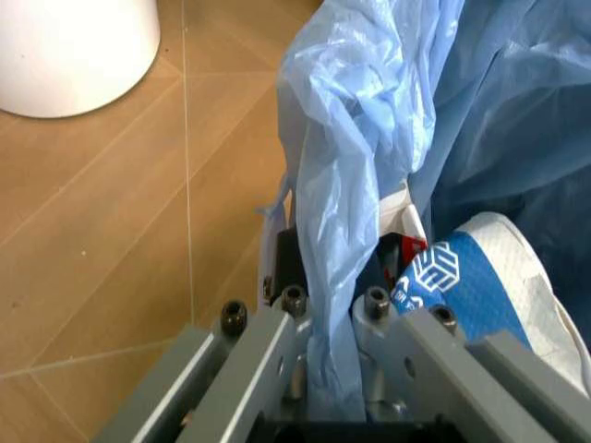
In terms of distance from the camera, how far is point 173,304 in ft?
1.441

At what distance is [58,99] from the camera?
0.496 metres

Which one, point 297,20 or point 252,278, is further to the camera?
point 297,20

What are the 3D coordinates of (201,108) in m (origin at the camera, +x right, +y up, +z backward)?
(-0.180, 0.169, -0.581)

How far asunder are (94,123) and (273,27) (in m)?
0.414

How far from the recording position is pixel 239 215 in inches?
20.06

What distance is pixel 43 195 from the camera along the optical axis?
468mm

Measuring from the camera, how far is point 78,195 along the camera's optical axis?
477 millimetres

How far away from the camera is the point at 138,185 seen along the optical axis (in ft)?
1.641

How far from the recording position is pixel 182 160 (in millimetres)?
532

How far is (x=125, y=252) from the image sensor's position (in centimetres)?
45.6

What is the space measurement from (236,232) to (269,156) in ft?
0.437

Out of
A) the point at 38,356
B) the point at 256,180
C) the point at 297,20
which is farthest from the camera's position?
the point at 297,20

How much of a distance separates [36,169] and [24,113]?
0.280 ft

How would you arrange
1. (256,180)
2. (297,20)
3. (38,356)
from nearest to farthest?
(38,356), (256,180), (297,20)

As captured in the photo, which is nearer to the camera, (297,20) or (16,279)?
(16,279)

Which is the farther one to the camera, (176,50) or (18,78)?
(176,50)

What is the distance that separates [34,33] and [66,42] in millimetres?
36

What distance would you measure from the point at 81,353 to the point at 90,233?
0.138 m

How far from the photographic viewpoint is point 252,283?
1.539 ft

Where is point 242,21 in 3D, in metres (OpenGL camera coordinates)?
(-0.120, 0.354, -0.694)

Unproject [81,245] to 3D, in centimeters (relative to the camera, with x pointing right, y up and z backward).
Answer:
(-32.1, -2.4, -44.9)

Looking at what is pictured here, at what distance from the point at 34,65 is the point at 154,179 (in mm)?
208
